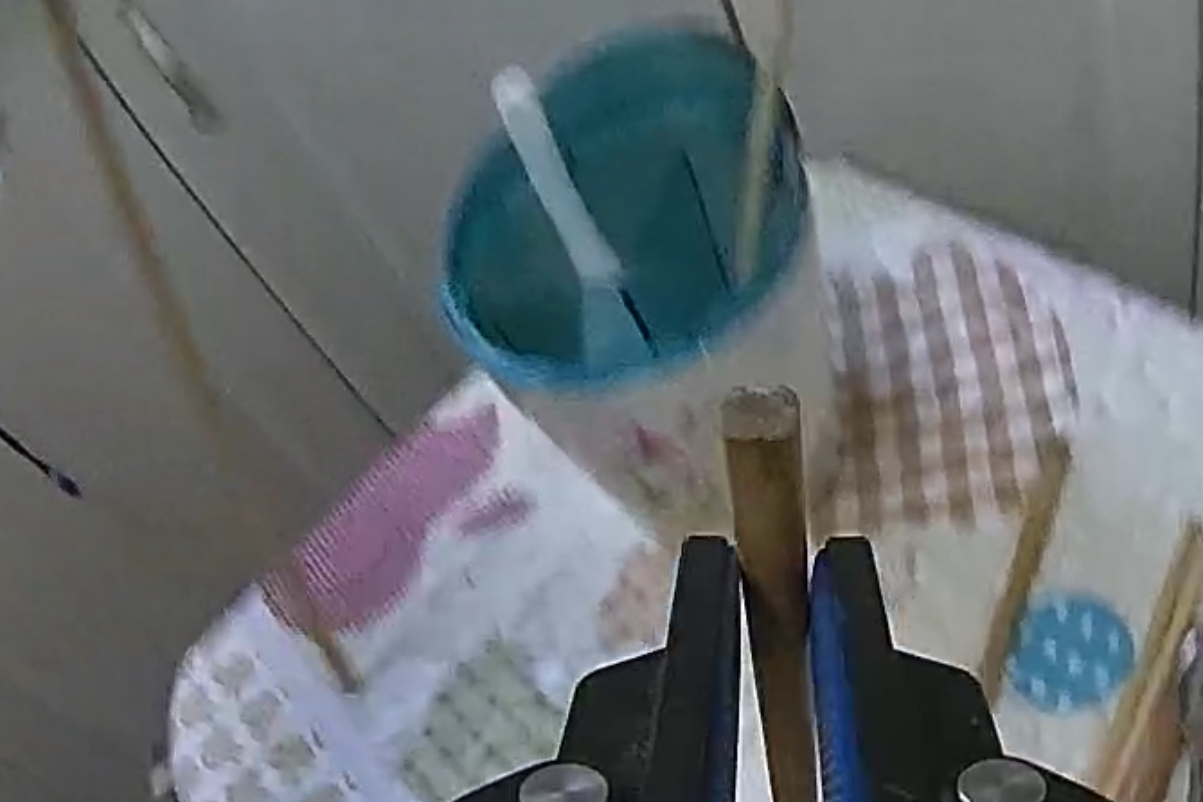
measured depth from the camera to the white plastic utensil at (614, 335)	35.5 cm.
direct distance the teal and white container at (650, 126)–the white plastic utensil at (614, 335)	7.5 cm.
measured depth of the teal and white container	37.8 cm.
